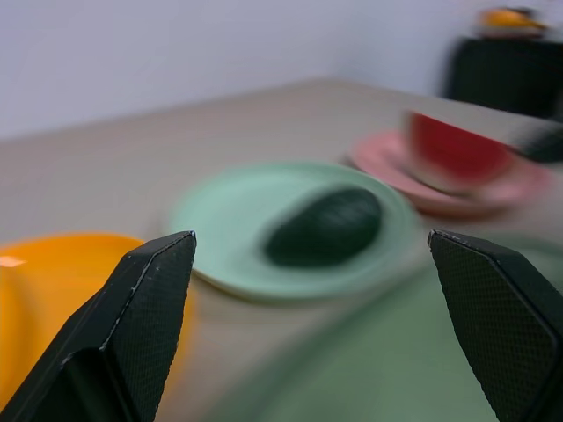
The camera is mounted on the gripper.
1. How much jaw opening does the dark green avocado seen at (339, 224) require?
0.049 m
2. How long is the dark green avocado seen at (339, 224) please?
0.087 m
3. depth of the dark green avocado seen at (339, 224)
0.238 m
